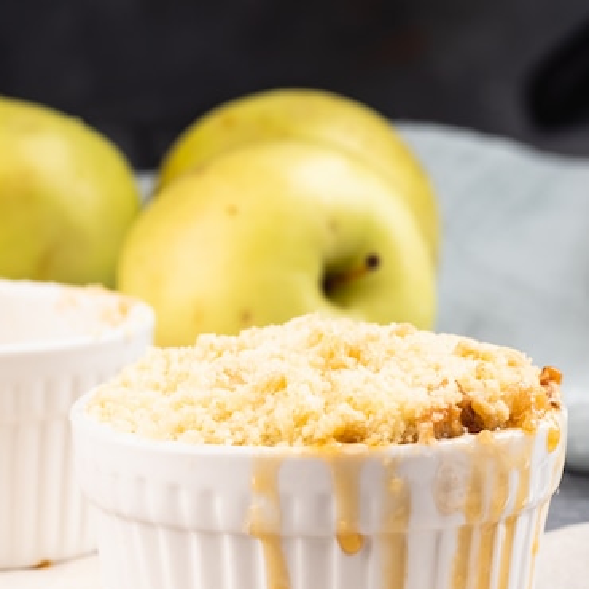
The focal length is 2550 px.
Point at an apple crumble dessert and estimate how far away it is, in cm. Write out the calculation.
Position in the image: (327, 387)
Endpoints: (91, 400), (559, 381)
Size in pixels = sqrt((559 - 91)**2 + (400 - 381)**2) = 468 px
Real size ~ 8.3 cm
Distance = focal length * real size / size in pixels = 2550 * 8.3 / 468 = 45.2 cm
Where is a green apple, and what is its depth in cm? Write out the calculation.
Position in the image: (277, 245)
Endpoints: (121, 252), (424, 239)
Size in pixels = sqrt((424 - 121)**2 + (252 - 239)**2) = 303 px
Real size ~ 7.4 cm
Distance = focal length * real size / size in pixels = 2550 * 7.4 / 303 = 62.3 cm
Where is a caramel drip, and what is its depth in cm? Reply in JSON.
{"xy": [462, 577], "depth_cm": 44.1}
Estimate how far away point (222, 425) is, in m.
0.45
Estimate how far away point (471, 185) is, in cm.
84.1
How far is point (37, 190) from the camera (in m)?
0.69
